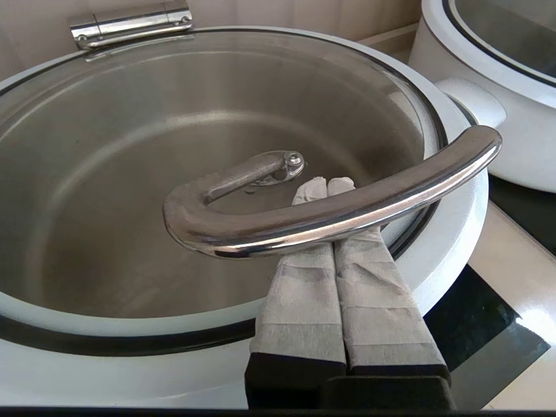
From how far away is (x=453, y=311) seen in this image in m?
0.325

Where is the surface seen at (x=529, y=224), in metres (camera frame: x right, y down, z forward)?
(0.265, 0.017, 0.382)

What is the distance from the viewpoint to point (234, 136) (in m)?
0.386

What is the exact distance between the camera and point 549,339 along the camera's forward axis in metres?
0.308

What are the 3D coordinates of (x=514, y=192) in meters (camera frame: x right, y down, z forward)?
(0.265, -0.018, 0.408)

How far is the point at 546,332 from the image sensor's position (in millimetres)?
311

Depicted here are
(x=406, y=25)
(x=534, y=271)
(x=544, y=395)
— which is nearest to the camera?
(x=544, y=395)

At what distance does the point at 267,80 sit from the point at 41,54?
0.751ft

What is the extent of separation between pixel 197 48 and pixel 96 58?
0.091m

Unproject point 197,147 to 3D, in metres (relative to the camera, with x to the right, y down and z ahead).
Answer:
(-0.080, -0.061, 0.384)

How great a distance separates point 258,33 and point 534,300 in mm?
361

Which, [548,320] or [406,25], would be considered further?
[406,25]

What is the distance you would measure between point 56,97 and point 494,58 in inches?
15.39

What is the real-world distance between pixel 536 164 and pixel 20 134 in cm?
46.7

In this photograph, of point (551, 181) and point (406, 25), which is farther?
point (406, 25)

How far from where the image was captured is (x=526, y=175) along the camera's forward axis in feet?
1.288

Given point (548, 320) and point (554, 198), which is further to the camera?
point (554, 198)

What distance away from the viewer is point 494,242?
371 mm

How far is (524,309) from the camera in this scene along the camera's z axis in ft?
1.067

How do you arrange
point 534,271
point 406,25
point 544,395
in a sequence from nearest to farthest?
point 544,395
point 534,271
point 406,25

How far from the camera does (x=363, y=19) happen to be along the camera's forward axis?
0.541m

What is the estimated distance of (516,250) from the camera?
1.197 ft

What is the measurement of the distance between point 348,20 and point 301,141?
0.277m
